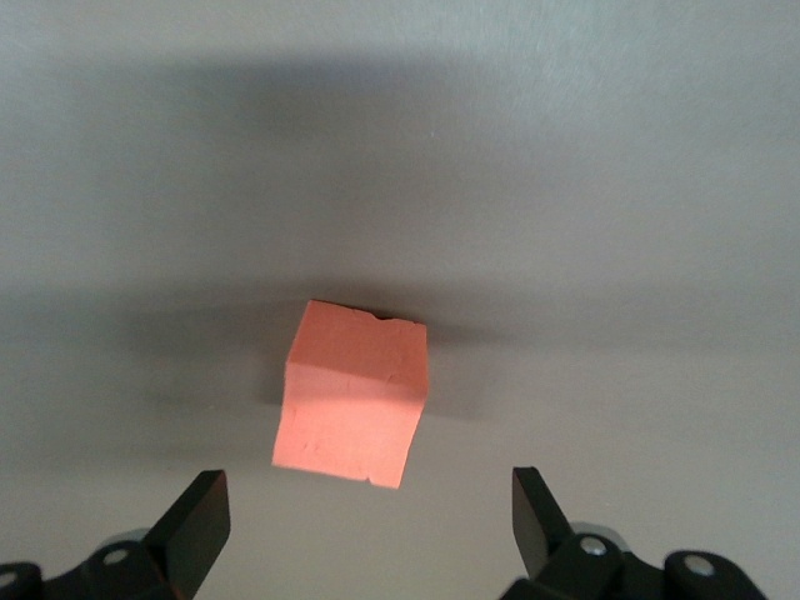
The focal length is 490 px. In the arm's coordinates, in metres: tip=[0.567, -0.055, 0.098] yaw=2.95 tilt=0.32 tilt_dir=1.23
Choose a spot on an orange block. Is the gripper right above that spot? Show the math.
Orange block: pixel (356, 368)
Going straight down, the gripper lands at: (382, 391)
Offset right in the picture ~ -0.012 m
Offset up in the picture ~ 0.008 m
Picture right, in the arm's axes = (cos(yaw), sin(yaw)) = (cos(2.95), sin(2.95)) = (-0.982, 0.190)
Picture up, in the arm's axes = (-sin(yaw), cos(yaw)) = (-0.190, -0.982)
Move = offset right * picture right + offset up * picture up = -0.012 * (-0.982, 0.190) + 0.008 * (-0.190, -0.982) = (0.010, -0.010) m
New position = tip + move = (0.567, -0.055) + (0.010, -0.010) = (0.577, -0.065) m
Length of the move = sqrt(0.010**2 + (-0.010)**2) = 0.014 m
Lined up (within 0.02 m)? 0.014 < 0.02, so yes
